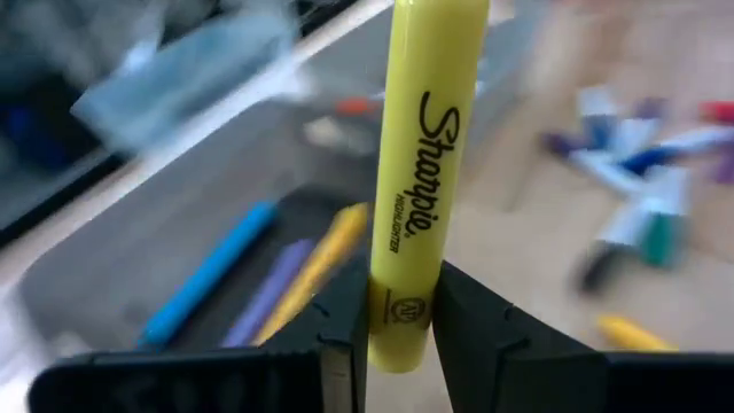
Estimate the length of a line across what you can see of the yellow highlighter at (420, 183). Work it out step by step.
Physical size ≈ 1.6 cm
Opposite edges: (378, 179), (455, 188)
Size in pixels = sqrt((455 - 378)^2 + (188 - 179)^2) = 78 px
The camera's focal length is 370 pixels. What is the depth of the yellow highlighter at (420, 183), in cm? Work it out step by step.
Depth = focal length * physical size / size in pixels = 370 * 1.6 / 78 = 7.6 cm
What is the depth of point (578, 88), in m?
0.346
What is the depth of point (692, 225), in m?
0.227
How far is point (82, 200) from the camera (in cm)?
36.6
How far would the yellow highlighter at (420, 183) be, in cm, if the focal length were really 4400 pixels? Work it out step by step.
Depth = focal length * physical size / size in pixels = 4400 * 1.6 / 78 = 90.3 cm
